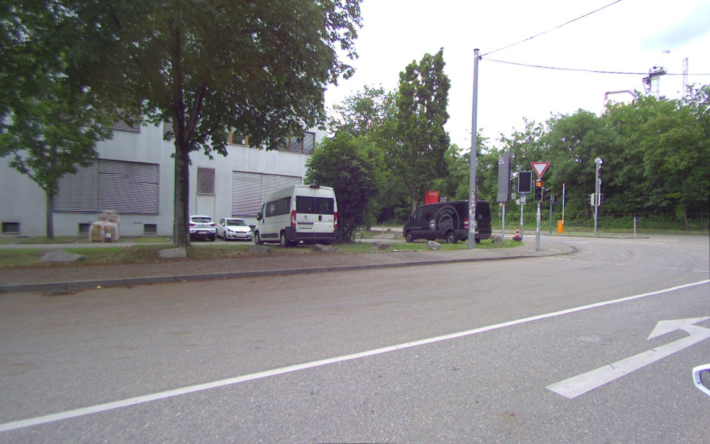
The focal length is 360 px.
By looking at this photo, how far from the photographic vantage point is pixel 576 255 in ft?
49.7

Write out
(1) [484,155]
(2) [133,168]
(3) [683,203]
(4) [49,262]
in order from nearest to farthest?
(4) [49,262], (2) [133,168], (3) [683,203], (1) [484,155]

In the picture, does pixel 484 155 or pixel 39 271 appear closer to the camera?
pixel 39 271

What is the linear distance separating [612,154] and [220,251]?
3934 centimetres

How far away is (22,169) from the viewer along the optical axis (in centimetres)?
1921

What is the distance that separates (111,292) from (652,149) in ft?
130

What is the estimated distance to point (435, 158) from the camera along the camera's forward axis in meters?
29.1

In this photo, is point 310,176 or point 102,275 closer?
point 102,275

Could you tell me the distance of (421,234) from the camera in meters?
21.8

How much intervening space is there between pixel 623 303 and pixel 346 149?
1333 cm

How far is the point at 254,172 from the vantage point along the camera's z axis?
96.2 feet

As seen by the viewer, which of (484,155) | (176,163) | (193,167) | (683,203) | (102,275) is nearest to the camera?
(102,275)

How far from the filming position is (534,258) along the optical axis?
1403 centimetres

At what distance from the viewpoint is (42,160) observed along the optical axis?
716 inches

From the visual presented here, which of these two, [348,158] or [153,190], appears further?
[153,190]

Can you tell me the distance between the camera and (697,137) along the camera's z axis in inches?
1230

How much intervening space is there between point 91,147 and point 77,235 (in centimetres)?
523

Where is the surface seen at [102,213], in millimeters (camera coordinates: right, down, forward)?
(-15456, -632, 22073)

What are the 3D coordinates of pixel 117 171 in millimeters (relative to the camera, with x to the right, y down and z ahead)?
(-16246, -3459, 24566)

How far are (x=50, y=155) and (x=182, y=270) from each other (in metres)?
17.3

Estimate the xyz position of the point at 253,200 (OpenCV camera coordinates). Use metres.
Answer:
(-8.35, -1.88, 29.32)

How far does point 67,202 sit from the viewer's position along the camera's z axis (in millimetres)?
23112

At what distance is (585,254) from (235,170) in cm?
2391
